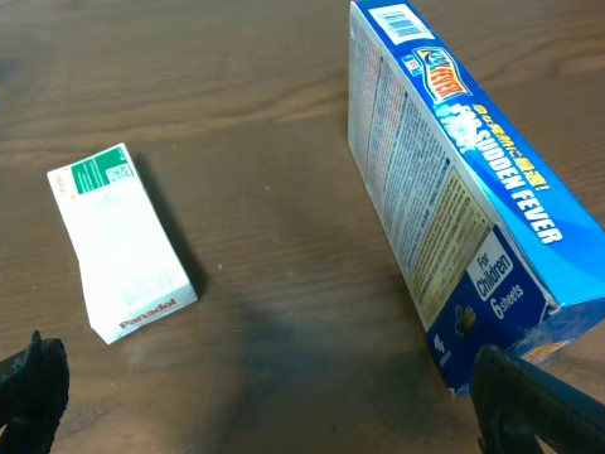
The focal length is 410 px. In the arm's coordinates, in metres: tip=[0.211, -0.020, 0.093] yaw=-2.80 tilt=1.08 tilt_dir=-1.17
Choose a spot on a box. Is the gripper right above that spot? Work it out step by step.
Box: at (517, 271)
Spot straight below the gripper: (293, 449)
Error right in the picture ≈ 0.069 m
Error up in the picture ≈ 0.029 m
Picture right, in the arm's axes = (cos(yaw), sin(yaw)) = (cos(-2.80), sin(-2.80)) = (-0.942, -0.335)
Picture up, in the arm's axes = (-sin(yaw), cos(yaw)) = (0.335, -0.942)
Move = error right · picture right + error up · picture up = 0.069 · (-0.942, -0.335) + 0.029 · (0.335, -0.942) = (-0.055, -0.050) m
Target = tip + move = (0.211, -0.020) + (-0.055, -0.050) = (0.156, -0.070) m
Distance to move = √((-0.055)² + (-0.050)²) = 0.074 m
Lined up (within 0.02 m)? 0.074 ≥ 0.02, so no
